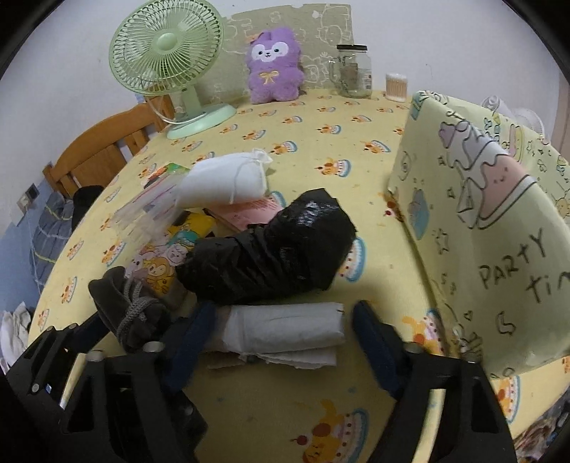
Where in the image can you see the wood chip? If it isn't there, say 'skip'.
skip
I need the actual distance from point (302, 312) to point (232, 167), not the on-screen one. Report lengths in inches. Tell me briefly.
Just about 5.1 in.
Point to the crumpled black plastic bag roll. If it isn't there, say 'skip'.
(270, 249)
Am I right that point (283, 104) is closer to the camera than the pink pack, or not? If it isn't there, say 'skip'.
Nope
distance from camera to point (405, 163)? Report lengths in inches. Tell me briefly.
Depth: 5.3 in.
